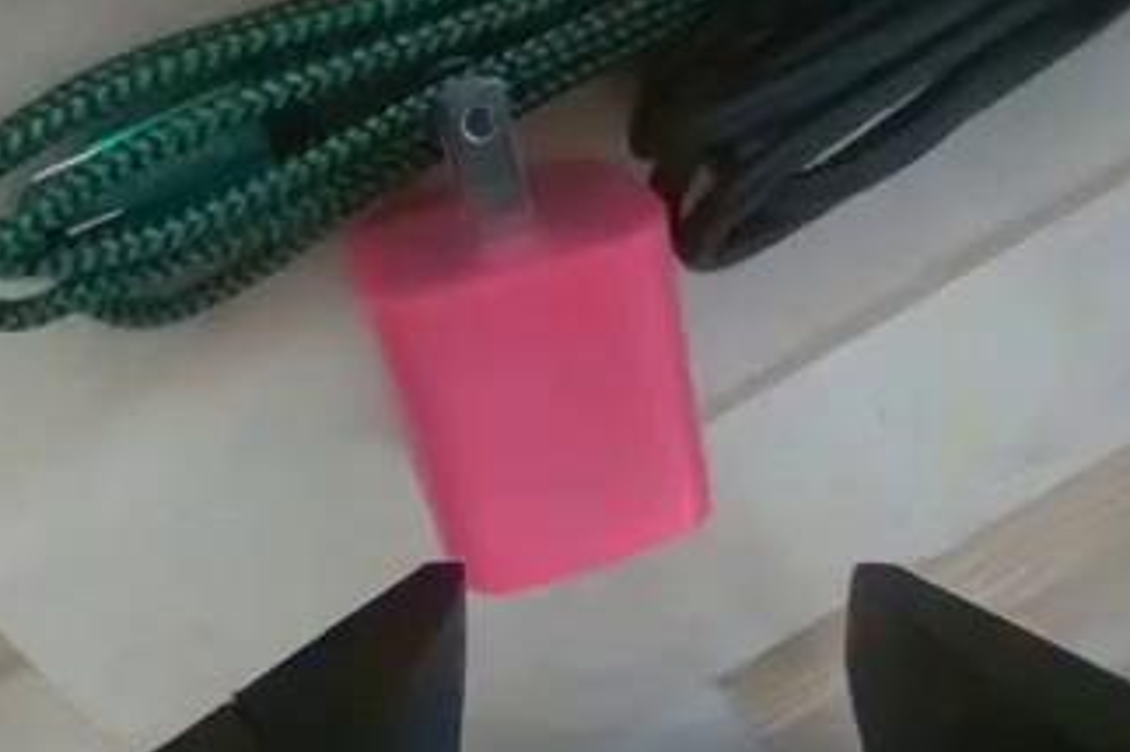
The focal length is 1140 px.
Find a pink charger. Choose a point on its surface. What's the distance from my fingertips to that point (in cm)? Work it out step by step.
Where the fingertips would meet: pixel (663, 606), depth ≈ 10.9 cm
Pink charger: pixel (530, 386), depth ≈ 11.8 cm
Forward = object depth - fingertip depth = 11.8 - 10.9 = 0.9 cm
Right of the fingertips ≈ -1.3 cm
Down from the fingertips ≈ -2.1 cm
Total distance = sqrt(forward^2 + right^2 + down^2) = sqrt(0.9^2 + (-1.3)^2 + (-2.1)^2) = 2.6 cm
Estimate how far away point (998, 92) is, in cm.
12.7
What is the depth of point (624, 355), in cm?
11.8
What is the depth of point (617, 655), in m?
0.178
